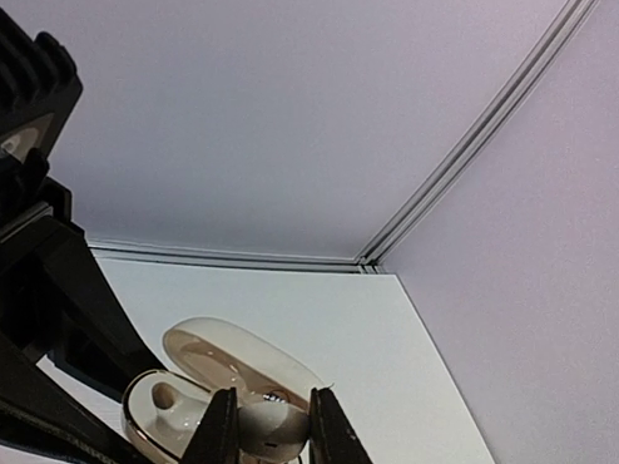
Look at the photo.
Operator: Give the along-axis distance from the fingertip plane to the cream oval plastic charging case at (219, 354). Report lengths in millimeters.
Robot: 15mm
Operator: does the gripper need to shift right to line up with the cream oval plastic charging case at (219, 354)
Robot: nope
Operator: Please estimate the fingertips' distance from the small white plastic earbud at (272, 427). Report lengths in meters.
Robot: 0.010m
